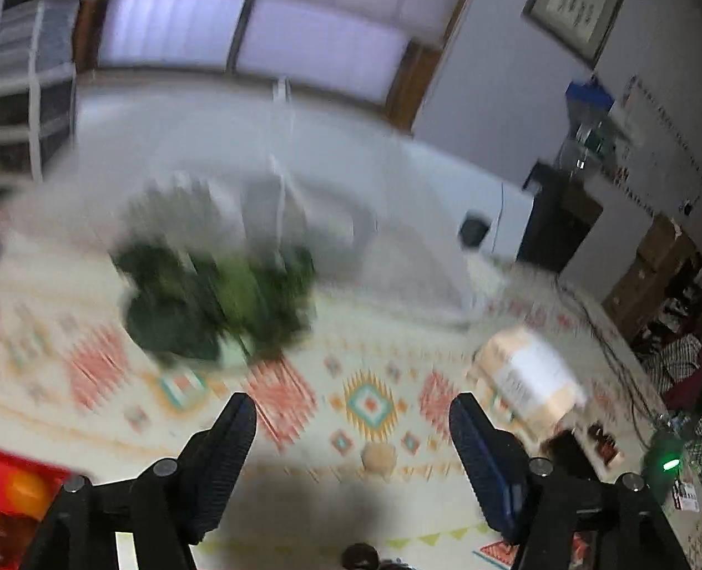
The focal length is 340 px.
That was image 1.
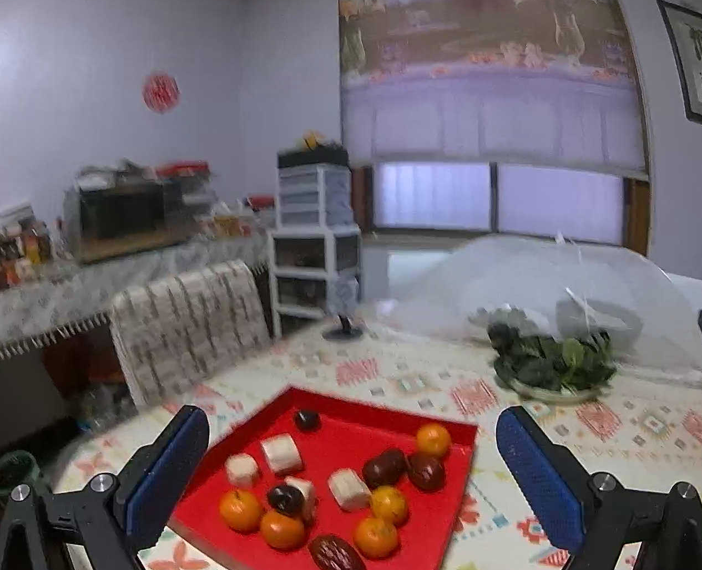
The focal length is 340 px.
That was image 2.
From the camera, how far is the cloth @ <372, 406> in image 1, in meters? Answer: around 0.324 metres
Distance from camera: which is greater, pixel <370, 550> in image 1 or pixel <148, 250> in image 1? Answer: pixel <148, 250> in image 1
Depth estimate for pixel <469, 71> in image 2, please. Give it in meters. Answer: around 1.308 metres
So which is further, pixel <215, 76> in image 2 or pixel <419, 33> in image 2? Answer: pixel <215, 76> in image 2
